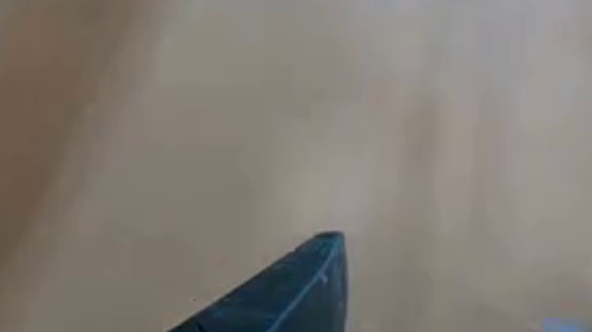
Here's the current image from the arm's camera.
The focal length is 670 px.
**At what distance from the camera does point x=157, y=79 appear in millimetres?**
Approx. 163 mm.

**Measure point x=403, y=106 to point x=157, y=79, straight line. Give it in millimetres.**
Approx. 57 mm.

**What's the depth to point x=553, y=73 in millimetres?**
Approx. 158 mm.

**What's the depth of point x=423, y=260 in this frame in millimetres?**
Approx. 134 mm.

